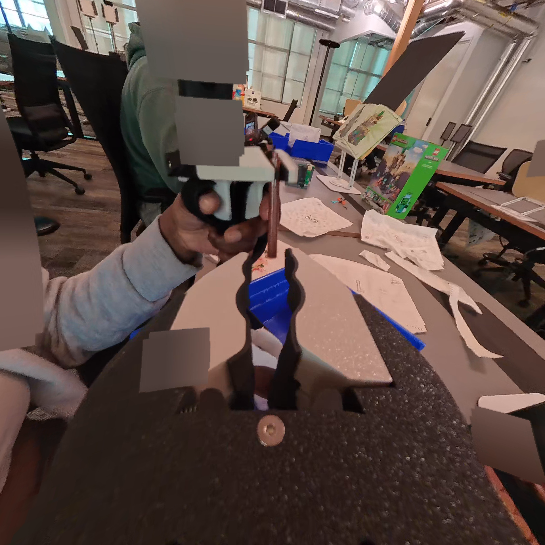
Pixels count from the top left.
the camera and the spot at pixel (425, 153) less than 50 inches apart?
yes
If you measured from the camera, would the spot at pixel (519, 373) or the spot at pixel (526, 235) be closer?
That would be the spot at pixel (519, 373).
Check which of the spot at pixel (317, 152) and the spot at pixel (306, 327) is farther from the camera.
It would be the spot at pixel (317, 152).
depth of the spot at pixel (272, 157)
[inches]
I'd estimate 4.6 inches.
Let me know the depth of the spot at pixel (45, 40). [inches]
About 150.8 inches.
